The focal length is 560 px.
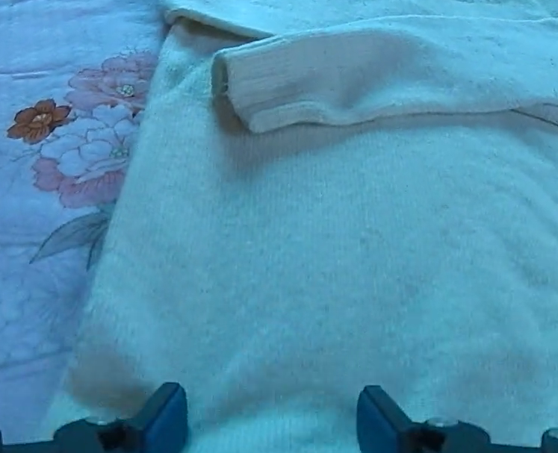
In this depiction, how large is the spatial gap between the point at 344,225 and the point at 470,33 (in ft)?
0.70

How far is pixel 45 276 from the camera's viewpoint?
0.18 m

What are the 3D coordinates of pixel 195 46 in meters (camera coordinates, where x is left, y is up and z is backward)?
(0.044, 0.097, -0.286)

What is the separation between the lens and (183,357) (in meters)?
0.16

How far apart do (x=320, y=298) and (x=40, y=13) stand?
28.1cm

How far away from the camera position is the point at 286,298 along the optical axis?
0.594 ft

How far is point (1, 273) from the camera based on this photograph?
176 mm

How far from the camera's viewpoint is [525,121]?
286 mm

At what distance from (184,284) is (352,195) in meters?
0.08

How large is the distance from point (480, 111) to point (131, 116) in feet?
0.58

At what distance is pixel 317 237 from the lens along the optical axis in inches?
7.92

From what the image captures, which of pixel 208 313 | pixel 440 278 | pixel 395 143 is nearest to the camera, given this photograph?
pixel 208 313

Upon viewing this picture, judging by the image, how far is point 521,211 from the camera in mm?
229

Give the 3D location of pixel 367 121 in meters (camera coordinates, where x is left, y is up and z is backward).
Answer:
(-0.041, 0.050, -0.257)

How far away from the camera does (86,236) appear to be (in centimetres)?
19.2

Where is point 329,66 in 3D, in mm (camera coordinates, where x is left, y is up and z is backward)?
(-24, 78, -263)

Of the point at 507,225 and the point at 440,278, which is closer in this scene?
the point at 440,278

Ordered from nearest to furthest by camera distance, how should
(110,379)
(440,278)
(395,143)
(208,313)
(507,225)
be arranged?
(110,379)
(208,313)
(440,278)
(507,225)
(395,143)

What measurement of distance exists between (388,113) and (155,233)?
0.432 ft

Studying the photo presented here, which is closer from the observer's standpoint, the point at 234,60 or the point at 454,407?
the point at 454,407

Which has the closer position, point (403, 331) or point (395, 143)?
point (403, 331)

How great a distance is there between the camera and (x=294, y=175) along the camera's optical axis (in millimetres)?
224

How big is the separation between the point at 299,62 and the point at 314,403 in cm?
16.3
